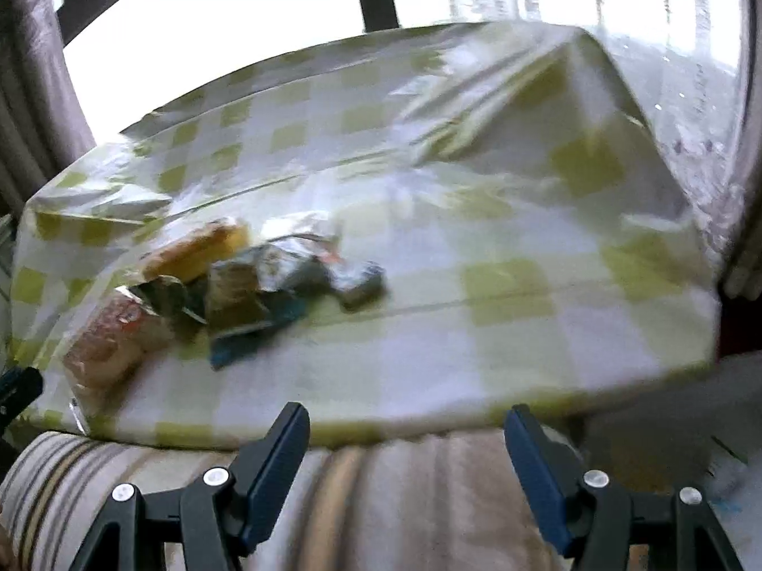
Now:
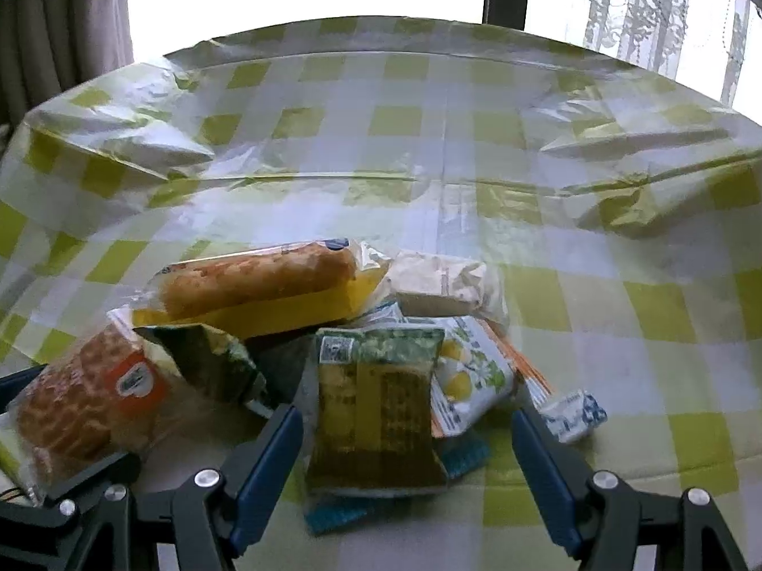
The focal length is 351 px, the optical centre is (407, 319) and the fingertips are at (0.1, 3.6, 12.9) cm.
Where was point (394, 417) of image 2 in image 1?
[236, 285]
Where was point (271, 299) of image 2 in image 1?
[191, 256]
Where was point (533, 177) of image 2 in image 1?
[386, 145]
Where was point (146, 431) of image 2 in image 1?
[139, 344]
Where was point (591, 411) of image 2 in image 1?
[371, 270]
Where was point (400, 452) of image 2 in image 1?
[241, 303]
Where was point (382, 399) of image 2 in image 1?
[231, 279]
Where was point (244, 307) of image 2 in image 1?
[179, 264]
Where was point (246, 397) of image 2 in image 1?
[182, 306]
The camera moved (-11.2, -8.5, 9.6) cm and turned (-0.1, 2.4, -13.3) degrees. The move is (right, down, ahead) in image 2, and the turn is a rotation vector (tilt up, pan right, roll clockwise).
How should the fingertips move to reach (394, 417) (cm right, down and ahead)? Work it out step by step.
Same point in image 1: (236, 285)
Lens distortion: too large to triangulate
Estimated depth ≈ 11.8 cm
Right of the camera = (x − centre x) × depth ÷ focal length = (394 − 407) × 11.8 ÷ 351 = -0.4 cm
Down from the camera = (y − centre y) × depth ÷ focal length = (417 − 319) × 11.8 ÷ 351 = 3.3 cm
Offset = (right, down, depth) − fingertips = (-0.4, 3.3, 11.8) − (0.1, 3.6, 12.9) = (-0.5, -0.3, -1.1) cm
Between the fingers? yes
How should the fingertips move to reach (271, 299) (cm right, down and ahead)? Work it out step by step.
Same point in image 1: (191, 256)
Lens distortion: too large to triangulate
Estimated depth ≈ 14.4 cm
Right of the camera ≈ -5.9 cm
Down from the camera ≈ -0.9 cm
Offset = (right, down, depth) − fingertips = (-5.9, -0.9, 14.4) − (0.1, 3.6, 12.9) = (-6.0, -4.5, 1.5) cm
Between the fingers? no
